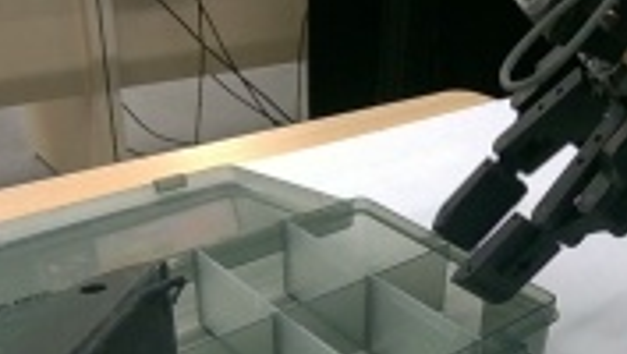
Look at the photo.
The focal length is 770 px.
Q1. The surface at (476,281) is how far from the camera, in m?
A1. Its depth is about 0.301 metres.

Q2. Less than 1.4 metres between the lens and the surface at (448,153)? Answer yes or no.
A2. Yes.

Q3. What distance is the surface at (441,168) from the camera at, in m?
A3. Approximately 0.560 metres.

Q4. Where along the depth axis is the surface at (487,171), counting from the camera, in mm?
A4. Its depth is about 303 millimetres.

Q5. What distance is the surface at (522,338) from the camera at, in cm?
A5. The surface at (522,338) sits about 29.8 centimetres away.

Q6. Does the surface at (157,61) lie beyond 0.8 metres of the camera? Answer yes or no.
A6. Yes.

